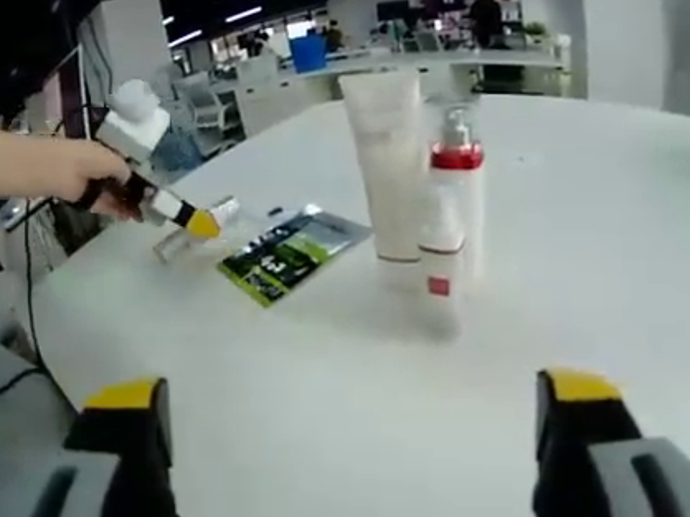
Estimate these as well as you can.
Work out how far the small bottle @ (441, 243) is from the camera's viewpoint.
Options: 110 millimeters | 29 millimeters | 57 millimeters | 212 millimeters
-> 212 millimeters
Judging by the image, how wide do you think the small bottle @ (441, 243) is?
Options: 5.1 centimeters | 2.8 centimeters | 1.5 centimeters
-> 2.8 centimeters
